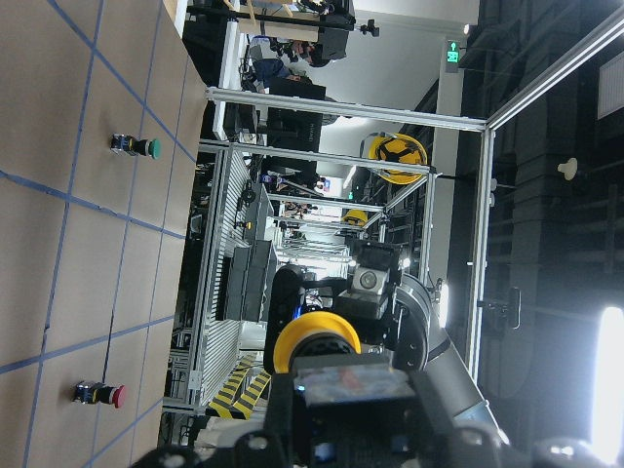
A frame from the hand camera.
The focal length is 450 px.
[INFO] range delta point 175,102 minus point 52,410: 16.6in
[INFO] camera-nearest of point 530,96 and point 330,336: Point 330,336
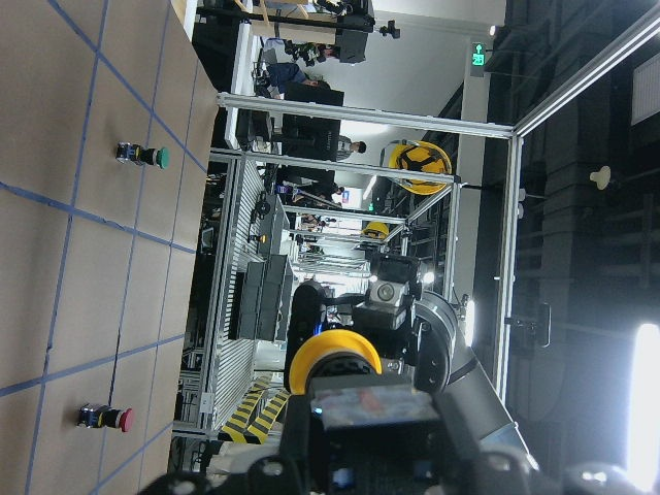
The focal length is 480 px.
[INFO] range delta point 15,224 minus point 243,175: -49.8in
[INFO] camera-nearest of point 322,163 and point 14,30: Point 14,30
